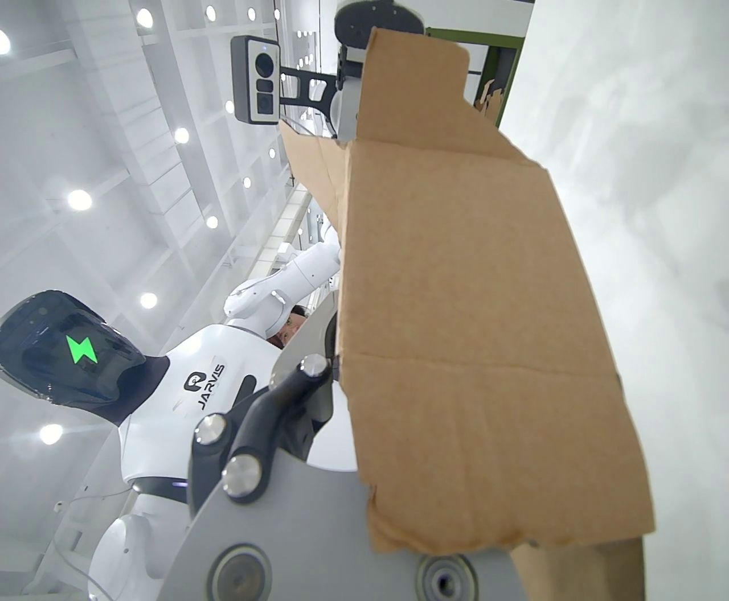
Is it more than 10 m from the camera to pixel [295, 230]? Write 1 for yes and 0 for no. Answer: 0
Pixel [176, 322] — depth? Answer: The depth is 4.77 m.
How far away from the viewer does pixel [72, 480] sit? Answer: About 3.22 m from the camera.
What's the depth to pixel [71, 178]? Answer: Looks like 3.23 m.
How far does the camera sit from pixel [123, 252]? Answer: The camera is 4.04 m from pixel [123, 252].
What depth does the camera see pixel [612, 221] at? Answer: About 0.27 m.
